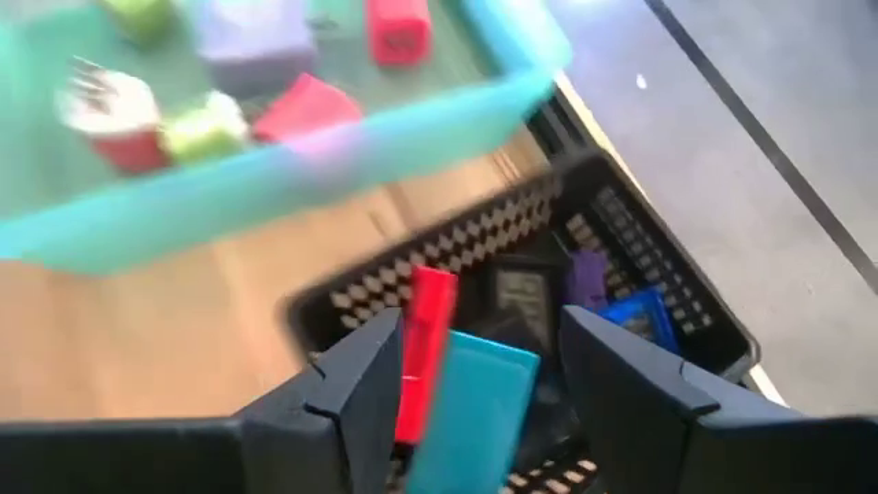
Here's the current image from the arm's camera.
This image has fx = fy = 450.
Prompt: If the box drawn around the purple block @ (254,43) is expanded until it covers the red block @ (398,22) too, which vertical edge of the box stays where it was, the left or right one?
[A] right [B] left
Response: [B] left

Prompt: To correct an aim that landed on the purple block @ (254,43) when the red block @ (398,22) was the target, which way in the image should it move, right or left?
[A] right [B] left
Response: [A] right

